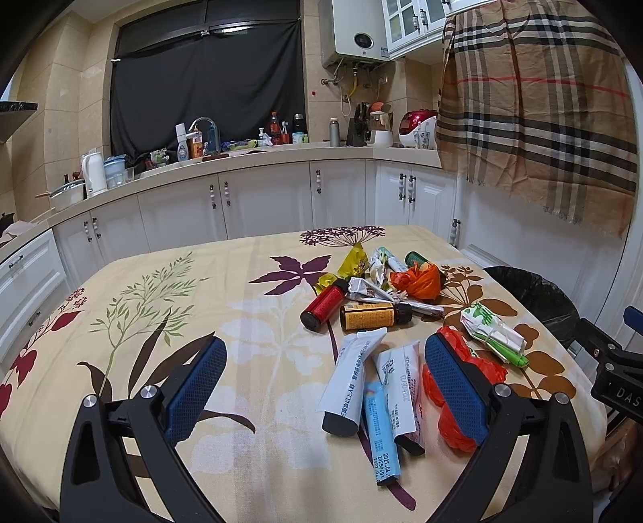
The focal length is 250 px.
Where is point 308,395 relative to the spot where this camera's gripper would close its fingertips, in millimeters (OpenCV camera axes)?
(-12, 61, 41)

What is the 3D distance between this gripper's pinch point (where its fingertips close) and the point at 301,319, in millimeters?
114

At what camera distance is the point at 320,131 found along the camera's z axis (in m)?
1.52

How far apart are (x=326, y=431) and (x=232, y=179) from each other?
3.650 ft

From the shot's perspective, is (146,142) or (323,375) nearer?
(323,375)

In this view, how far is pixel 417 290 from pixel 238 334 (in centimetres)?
20.0

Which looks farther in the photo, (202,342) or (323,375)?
(202,342)

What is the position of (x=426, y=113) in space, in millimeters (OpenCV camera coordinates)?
(528, -814, 1014)

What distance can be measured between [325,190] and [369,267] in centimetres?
94.1

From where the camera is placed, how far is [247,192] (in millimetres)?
1073

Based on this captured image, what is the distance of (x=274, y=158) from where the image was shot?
102.3 centimetres

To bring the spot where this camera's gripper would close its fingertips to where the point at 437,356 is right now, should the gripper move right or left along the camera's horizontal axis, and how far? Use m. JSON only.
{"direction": "right", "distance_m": 0.049}

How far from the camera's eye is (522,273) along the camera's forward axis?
44.7cm

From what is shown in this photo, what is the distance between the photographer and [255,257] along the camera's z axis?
1.313 feet

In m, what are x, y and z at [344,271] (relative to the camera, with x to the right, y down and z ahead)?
(0.024, 0.002, 0.308)

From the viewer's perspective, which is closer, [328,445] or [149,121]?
[328,445]

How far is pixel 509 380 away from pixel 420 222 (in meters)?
0.87

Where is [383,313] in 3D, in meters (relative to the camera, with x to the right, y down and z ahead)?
(0.056, 0.041, 0.228)

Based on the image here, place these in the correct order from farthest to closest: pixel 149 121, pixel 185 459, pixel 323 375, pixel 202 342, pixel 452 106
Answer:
pixel 149 121 > pixel 452 106 > pixel 202 342 > pixel 323 375 > pixel 185 459

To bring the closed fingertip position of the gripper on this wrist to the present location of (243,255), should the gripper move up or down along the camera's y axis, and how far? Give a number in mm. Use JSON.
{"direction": "up", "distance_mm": 60}

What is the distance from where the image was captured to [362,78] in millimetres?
1353

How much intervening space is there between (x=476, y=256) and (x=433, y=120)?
0.71 metres

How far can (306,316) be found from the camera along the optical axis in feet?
0.77

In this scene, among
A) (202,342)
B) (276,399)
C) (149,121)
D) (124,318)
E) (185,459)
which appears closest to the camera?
(185,459)

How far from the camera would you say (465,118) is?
0.52 m

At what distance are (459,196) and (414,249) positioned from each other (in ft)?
1.54

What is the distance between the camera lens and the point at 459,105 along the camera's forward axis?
530 mm
